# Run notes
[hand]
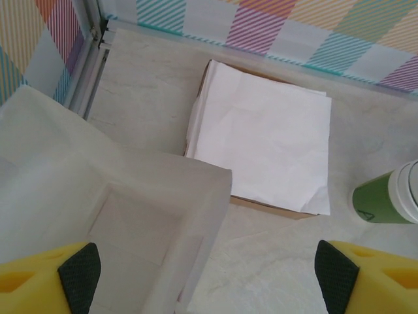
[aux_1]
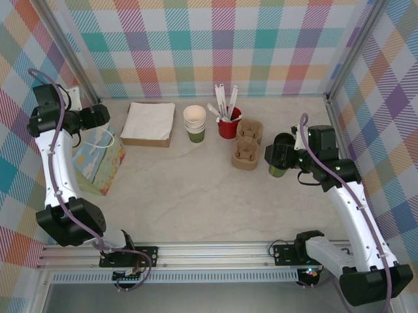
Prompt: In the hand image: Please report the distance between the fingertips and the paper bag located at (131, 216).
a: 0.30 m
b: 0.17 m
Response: a: 0.30 m

